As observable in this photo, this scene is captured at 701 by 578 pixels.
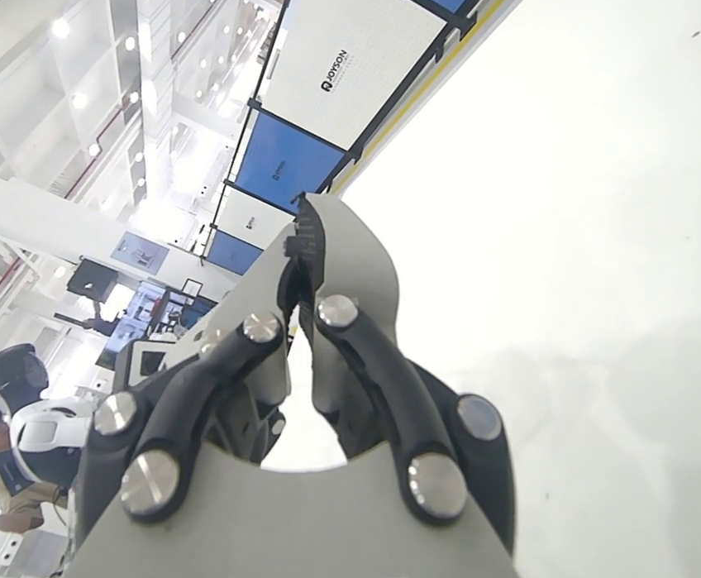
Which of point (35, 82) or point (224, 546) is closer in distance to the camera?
point (224, 546)

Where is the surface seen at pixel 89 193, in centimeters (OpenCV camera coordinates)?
(-354.1, -129.8, 459.7)

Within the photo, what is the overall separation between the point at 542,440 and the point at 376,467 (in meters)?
0.167

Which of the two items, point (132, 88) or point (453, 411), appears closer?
point (453, 411)

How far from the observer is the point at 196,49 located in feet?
15.516

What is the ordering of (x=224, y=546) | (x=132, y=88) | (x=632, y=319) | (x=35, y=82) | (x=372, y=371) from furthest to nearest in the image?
1. (x=132, y=88)
2. (x=35, y=82)
3. (x=632, y=319)
4. (x=372, y=371)
5. (x=224, y=546)

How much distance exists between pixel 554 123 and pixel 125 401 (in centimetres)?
29.8

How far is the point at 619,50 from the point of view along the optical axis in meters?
0.222

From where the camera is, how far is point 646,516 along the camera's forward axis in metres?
0.158

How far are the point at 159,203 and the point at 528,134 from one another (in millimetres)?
6034

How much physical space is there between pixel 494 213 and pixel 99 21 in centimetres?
506.2

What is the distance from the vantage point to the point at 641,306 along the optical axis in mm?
176

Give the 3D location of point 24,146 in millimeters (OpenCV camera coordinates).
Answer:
(-3528, -1526, 3536)

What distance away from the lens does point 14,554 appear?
4682mm

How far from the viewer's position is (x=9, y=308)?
14.607 ft

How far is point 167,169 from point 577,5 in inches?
237.54

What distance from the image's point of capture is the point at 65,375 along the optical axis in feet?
15.209

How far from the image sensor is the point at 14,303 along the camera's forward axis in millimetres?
4441

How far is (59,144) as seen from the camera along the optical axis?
156.10 inches

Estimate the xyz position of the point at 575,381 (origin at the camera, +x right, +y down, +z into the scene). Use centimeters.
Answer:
(10.7, 4.1, 19.5)

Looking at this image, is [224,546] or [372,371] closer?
[224,546]

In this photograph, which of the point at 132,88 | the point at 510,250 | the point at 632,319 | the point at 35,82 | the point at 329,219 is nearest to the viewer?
the point at 329,219

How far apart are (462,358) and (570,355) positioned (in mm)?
80
